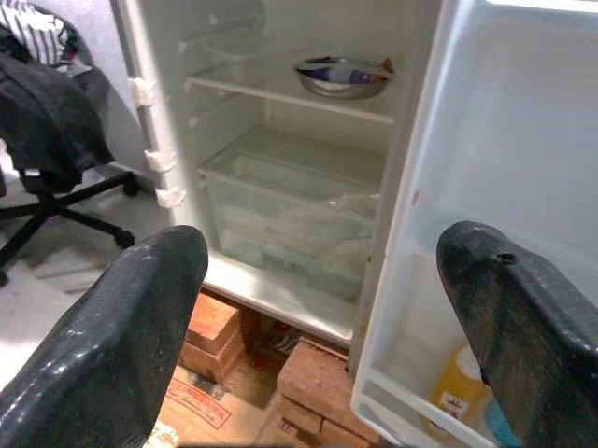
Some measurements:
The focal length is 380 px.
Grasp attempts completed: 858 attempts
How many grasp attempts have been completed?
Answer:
858 grasp attempts have been completed.
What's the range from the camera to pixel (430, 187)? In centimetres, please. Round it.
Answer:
33
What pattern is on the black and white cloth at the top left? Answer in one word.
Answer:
Striped
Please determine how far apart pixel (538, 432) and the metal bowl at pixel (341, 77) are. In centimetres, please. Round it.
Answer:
57
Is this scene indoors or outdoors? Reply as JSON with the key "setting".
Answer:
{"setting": "indoors"}
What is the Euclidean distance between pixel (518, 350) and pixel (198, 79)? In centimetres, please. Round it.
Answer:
67
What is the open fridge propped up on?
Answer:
The fridge is propped up on bricks.
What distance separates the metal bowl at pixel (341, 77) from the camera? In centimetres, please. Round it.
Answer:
57
